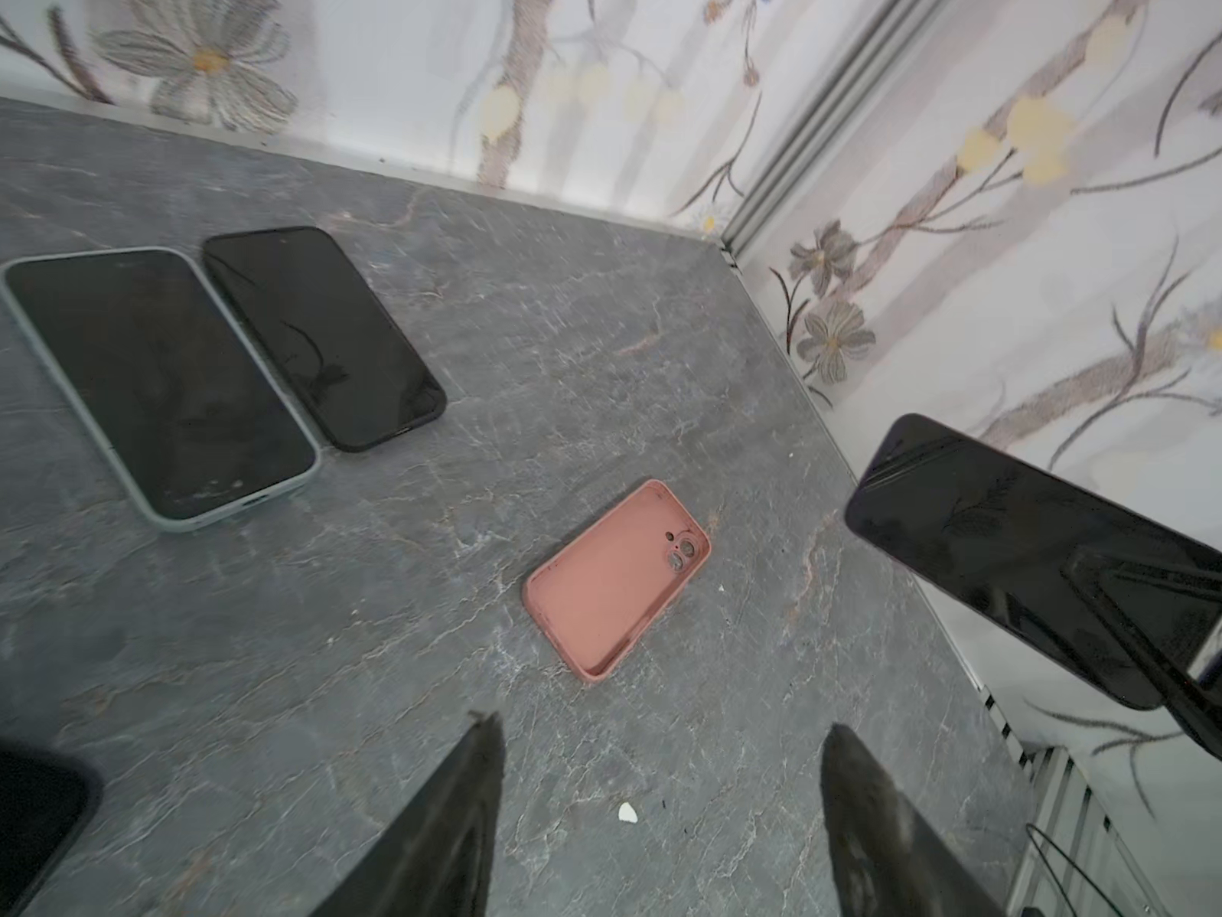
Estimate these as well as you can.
How wide is the dark-cased phone at pixel (317,318), so I know how far to open the claw in m? Answer in JSON. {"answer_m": 0.077}
What is the length of the dark-cased phone at pixel (317,318) at its widest or tallest, whichever is longer in m? Answer in JSON. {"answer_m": 0.151}
Length of the straight line joining the salmon-pink phone case at pixel (613,580) and the dark-cased phone at pixel (317,318) in m? Answer in JSON. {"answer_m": 0.244}
